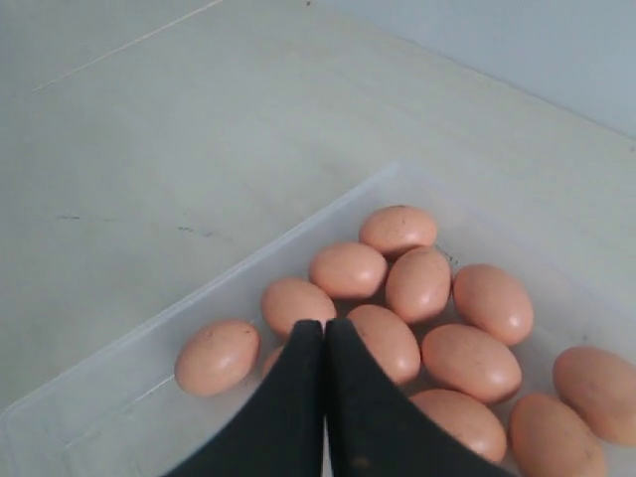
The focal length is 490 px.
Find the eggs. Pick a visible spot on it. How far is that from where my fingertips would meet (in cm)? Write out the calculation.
Where the fingertips would meet: pixel (323, 357), depth: about 12.0 cm
Eggs: pixel (472, 359), depth: about 28.6 cm
Forward = object depth - fingertip depth = 28.6 - 12.0 = 16.6 cm
Right of the fingertips: about 8.9 cm
Down from the fingertips: about 4.8 cm
Straight-line distance = sqrt(forward^2 + right^2 + down^2) = sqrt(16.6^2 + 8.9^2 + 4.8^2) = 19.4 cm
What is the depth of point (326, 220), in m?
0.356
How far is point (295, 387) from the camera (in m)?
0.085
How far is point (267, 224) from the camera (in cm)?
44.2
